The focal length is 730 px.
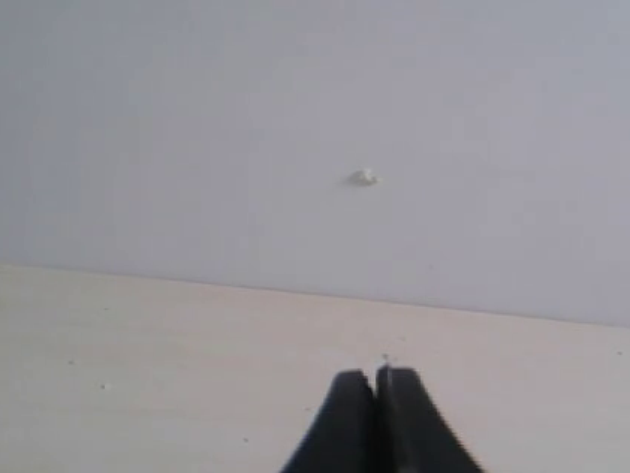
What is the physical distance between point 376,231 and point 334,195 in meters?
0.054

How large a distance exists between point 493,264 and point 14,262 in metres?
0.433

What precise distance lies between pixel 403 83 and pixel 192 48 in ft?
0.567

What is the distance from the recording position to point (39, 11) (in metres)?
0.570

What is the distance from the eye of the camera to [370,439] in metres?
0.093

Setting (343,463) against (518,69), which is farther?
(518,69)

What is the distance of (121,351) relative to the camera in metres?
0.570

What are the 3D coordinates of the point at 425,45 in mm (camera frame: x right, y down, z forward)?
(91, -156, 597)

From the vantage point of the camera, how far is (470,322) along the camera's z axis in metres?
0.708

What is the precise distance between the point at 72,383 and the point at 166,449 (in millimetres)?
95

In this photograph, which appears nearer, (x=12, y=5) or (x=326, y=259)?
(x=12, y=5)

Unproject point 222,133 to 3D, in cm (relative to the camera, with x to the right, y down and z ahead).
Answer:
(-7.7, -8.6, 62.3)

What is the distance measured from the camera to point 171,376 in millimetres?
548

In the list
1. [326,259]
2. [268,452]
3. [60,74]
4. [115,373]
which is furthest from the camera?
[326,259]

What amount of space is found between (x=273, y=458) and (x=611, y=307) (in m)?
0.421

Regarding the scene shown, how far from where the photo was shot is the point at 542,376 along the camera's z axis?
632mm

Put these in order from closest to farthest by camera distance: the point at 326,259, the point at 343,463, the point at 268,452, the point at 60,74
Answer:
the point at 343,463
the point at 268,452
the point at 60,74
the point at 326,259

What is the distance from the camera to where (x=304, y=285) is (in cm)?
69.7

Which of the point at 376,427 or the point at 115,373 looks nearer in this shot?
the point at 376,427

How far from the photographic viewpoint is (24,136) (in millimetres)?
615

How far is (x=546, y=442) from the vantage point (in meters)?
0.540

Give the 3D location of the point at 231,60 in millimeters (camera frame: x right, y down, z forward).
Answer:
(-67, -141, 594)

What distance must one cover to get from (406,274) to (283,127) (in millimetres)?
187
